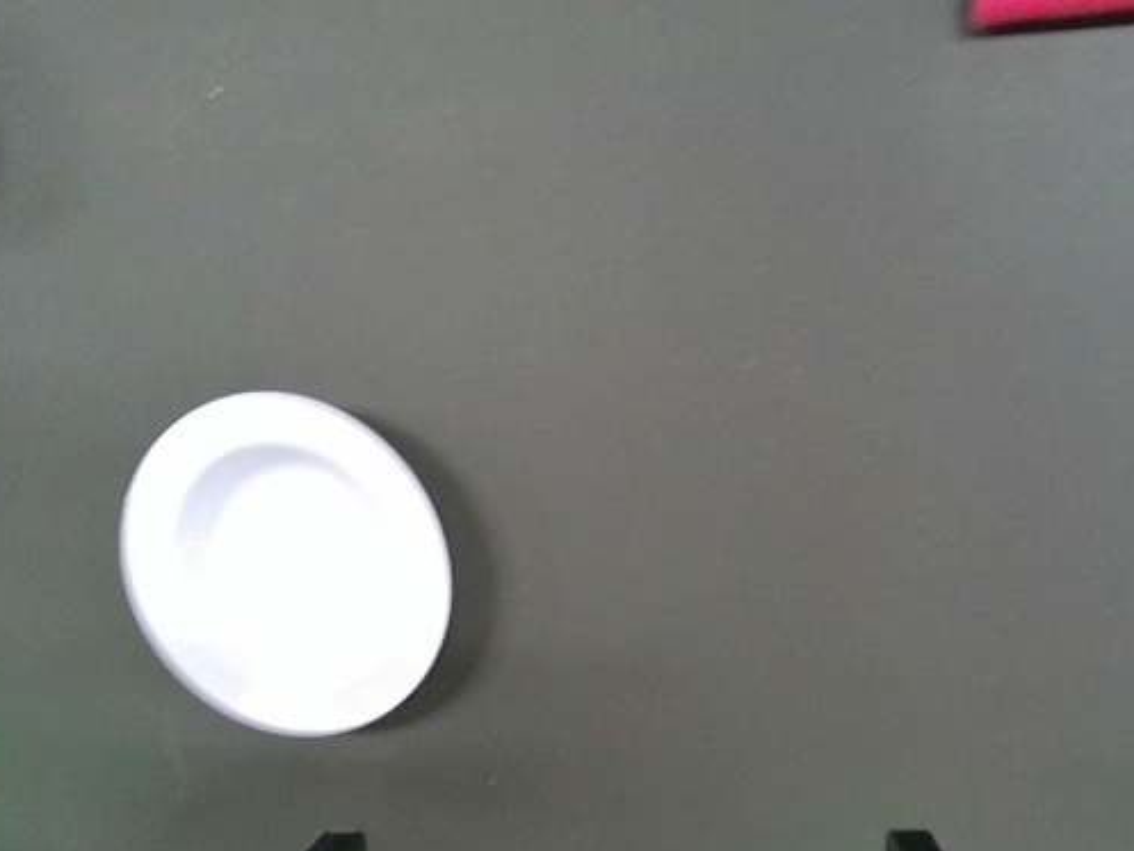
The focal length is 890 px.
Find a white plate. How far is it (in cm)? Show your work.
Pixel: (284, 557)
Edge pixels: (159, 438), (411, 689)
Apparent size = √((411 − 159)² + (689 − 438)²) = 356 px
True size ≈ 22.0 cm
Distance from the camera = focal length × true size ÷ apparent size = 890 × 22.0 ÷ 356 = 55.0 cm
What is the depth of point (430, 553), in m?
0.533
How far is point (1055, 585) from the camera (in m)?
0.513
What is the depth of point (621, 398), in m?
0.526
